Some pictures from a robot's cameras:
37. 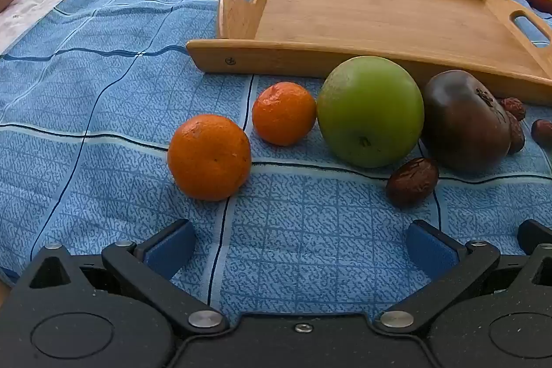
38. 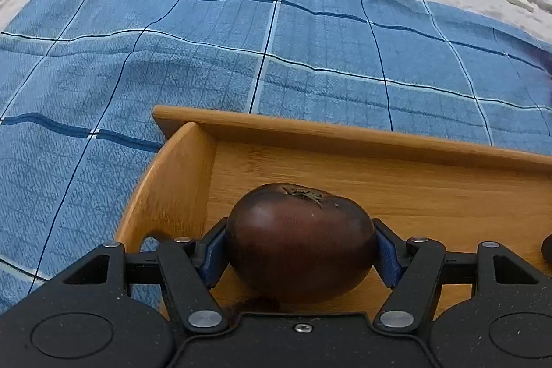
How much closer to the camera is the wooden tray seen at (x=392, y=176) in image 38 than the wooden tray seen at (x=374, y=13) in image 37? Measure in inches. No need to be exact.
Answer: 4 in.
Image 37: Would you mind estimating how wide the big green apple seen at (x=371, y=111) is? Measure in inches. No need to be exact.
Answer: 2 in.
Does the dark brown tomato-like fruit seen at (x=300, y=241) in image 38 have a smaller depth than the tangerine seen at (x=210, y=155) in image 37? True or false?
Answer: True.
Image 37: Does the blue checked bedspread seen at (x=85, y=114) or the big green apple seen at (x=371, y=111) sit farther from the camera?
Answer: The blue checked bedspread.
